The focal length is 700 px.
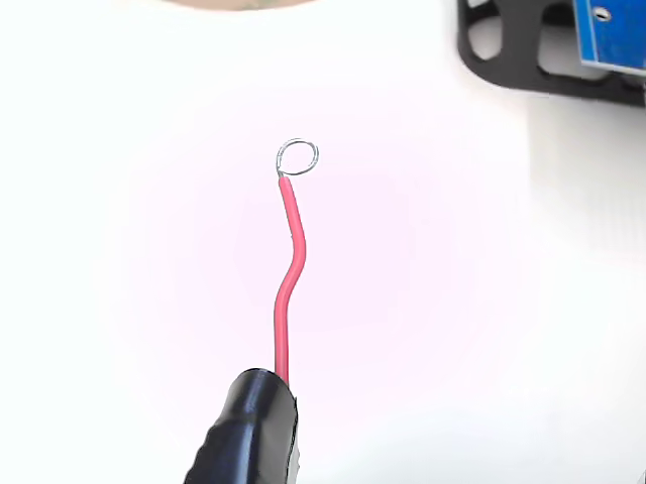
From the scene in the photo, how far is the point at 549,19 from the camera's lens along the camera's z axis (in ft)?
1.12

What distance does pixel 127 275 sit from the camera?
32.5 cm

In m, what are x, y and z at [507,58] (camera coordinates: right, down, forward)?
(0.084, -0.094, 0.333)

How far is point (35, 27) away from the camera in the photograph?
0.45 metres

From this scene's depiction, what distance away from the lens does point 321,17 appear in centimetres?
40.2

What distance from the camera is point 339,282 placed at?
0.31 metres

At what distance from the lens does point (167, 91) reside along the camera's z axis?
0.39m

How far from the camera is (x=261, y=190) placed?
13.38 inches

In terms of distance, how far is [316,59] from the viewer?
38.3 cm

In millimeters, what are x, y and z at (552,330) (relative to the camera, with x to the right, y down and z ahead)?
(90, 37, 284)

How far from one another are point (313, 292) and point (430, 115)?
0.372ft

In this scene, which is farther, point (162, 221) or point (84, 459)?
point (162, 221)

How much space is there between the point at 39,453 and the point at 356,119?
0.763 ft

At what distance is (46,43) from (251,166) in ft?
0.70

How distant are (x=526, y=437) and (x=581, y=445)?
0.96 inches

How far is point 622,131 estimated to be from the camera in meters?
0.33

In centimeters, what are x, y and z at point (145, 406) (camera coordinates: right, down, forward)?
(-8.7, 7.2, 29.0)

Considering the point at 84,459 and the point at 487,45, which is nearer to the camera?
the point at 84,459

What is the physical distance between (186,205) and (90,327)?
79mm

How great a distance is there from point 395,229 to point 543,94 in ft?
0.38
